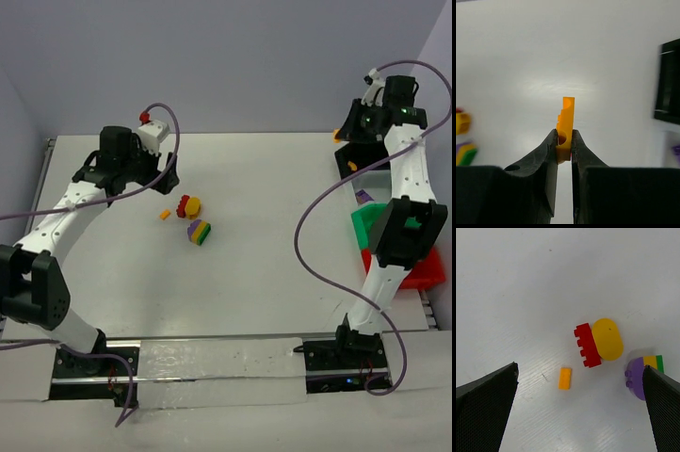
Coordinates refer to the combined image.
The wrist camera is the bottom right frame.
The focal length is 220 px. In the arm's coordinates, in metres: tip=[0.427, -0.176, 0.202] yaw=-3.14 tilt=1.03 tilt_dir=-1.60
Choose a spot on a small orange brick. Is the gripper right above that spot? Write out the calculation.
Small orange brick: at (565, 378)
Going straight down, the gripper lands at: (579, 372)
Error right in the picture: about -0.022 m
Error up in the picture: about -0.009 m
Picture right, in the arm's axes = (cos(yaw), sin(yaw)) = (cos(-3.14), sin(-3.14)) = (-1.000, -0.002)
Picture up, in the arm's axes = (-sin(yaw), cos(yaw)) = (0.002, -1.000)
Move = error right * picture right + error up * picture up = -0.022 * (-1.000, -0.002) + (-0.009) * (0.002, -1.000) = (0.022, 0.009) m
New position = tip + move = (0.427, -0.176) + (0.022, 0.009) = (0.449, -0.167) m
Distance to move = sqrt(0.022^2 + 0.009^2) = 0.024 m
Lined up (within 0.02 m)? 0.024 >= 0.02, so no
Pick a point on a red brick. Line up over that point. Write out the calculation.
Red brick: at (587, 345)
Going straight down, the gripper lands at: (579, 372)
Error right in the picture: about 0.011 m
Error up in the picture: about 0.038 m
Picture right, in the arm's axes = (cos(yaw), sin(yaw)) = (cos(-3.14), sin(-3.14)) = (-1.000, -0.002)
Picture up, in the arm's axes = (-sin(yaw), cos(yaw)) = (0.002, -1.000)
Move = error right * picture right + error up * picture up = 0.011 * (-1.000, -0.002) + 0.038 * (0.002, -1.000) = (-0.011, -0.038) m
New position = tip + move = (0.427, -0.176) + (-0.011, -0.038) = (0.416, -0.214) m
Distance to move = sqrt((-0.011)^2 + (-0.038)^2) = 0.040 m
Lined up before moving (within 0.02 m)? 0.040 >= 0.02, so no
